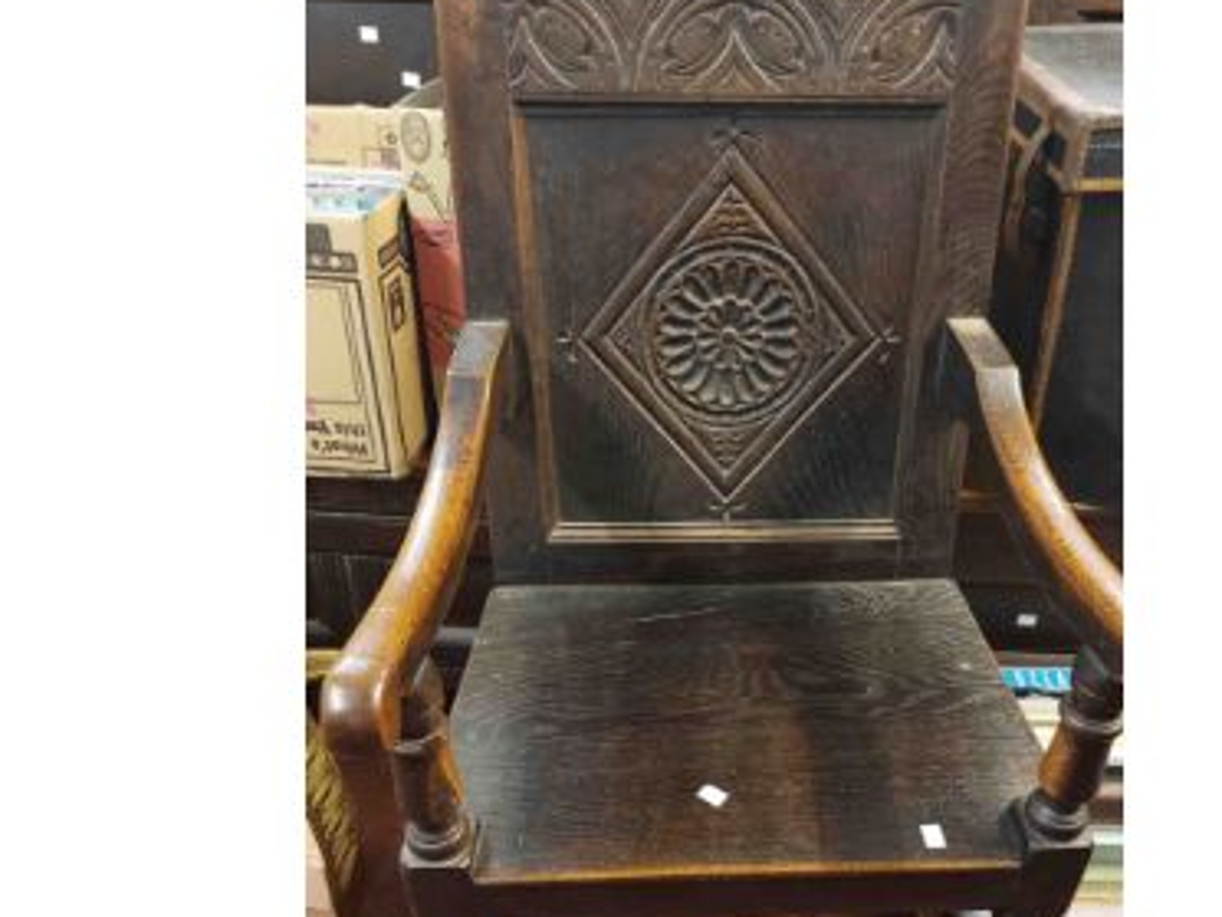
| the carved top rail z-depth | 4.3 feet |
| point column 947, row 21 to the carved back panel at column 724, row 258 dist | 0.9 feet |
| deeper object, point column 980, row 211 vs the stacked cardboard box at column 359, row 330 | The stacked cardboard box at column 359, row 330 |
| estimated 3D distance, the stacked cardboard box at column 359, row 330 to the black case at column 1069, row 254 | 2.5 feet |
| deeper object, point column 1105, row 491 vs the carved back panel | Point column 1105, row 491 |
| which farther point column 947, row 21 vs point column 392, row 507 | Point column 392, row 507 |
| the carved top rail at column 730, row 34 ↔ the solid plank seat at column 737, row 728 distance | 2.0 feet |
